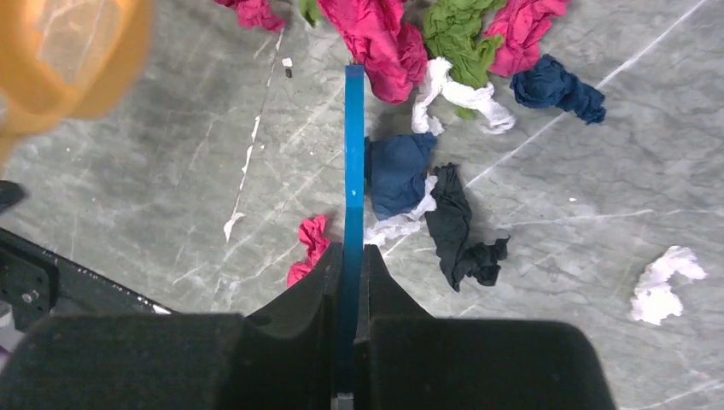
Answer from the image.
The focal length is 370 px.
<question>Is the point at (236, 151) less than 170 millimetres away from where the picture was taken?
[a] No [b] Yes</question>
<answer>[a]</answer>
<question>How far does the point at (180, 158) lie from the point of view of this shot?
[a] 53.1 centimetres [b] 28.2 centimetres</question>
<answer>[b]</answer>
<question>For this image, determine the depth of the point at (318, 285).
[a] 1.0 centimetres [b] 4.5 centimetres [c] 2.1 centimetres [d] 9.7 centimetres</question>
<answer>[d]</answer>
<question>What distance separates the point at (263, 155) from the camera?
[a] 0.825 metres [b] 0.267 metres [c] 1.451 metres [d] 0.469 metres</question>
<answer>[b]</answer>
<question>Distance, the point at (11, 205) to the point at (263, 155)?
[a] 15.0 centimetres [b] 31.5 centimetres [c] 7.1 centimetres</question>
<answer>[a]</answer>
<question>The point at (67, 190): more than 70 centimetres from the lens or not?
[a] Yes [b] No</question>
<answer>[b]</answer>
